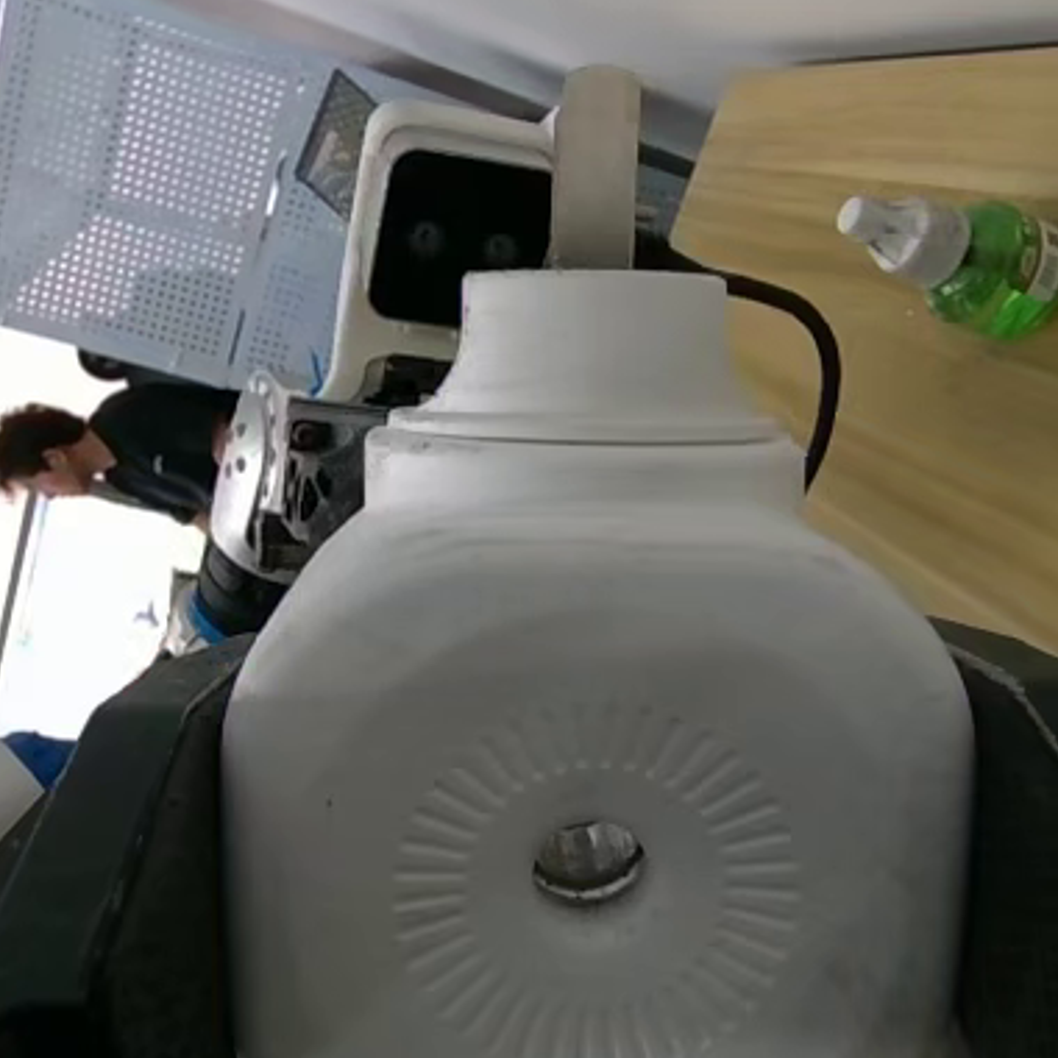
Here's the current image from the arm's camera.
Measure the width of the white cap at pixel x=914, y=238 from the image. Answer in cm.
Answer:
About 2.6 centimeters, judging by the image.
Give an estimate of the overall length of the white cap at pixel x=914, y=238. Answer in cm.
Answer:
I'd put the white cap at pixel x=914, y=238 at 4.5 centimeters.
